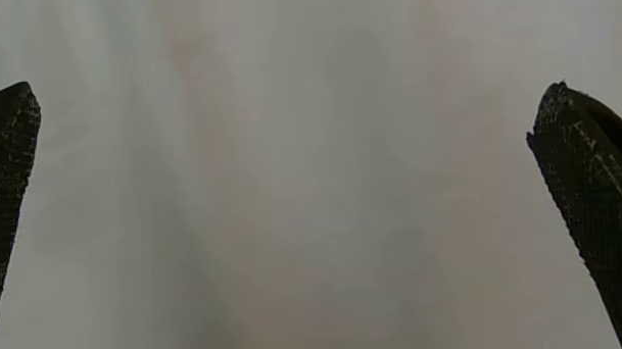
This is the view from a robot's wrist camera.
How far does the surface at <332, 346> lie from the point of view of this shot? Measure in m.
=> Approximately 0.200 m.
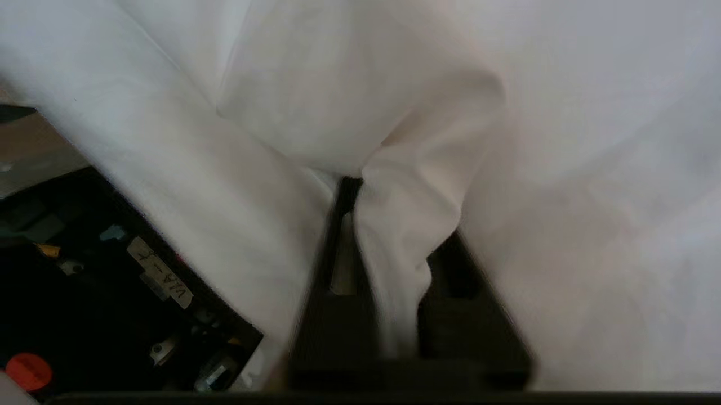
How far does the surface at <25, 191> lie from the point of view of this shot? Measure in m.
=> Approximately 0.414 m.
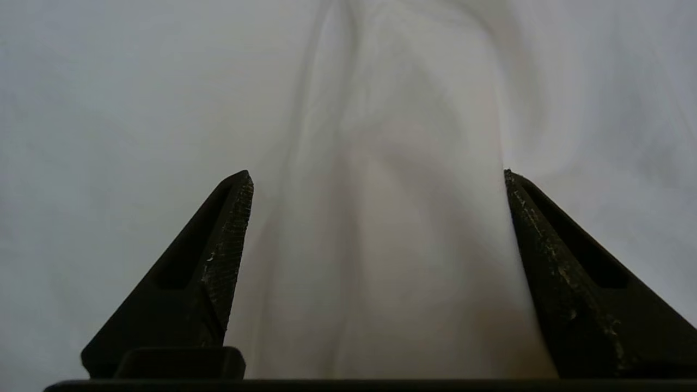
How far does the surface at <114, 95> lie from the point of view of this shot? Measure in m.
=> Approximately 0.159 m.
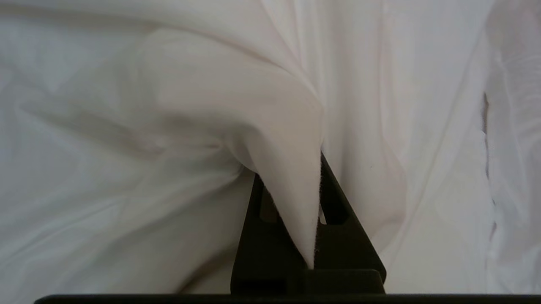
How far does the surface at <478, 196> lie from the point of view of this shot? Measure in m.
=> Approximately 0.449 m.
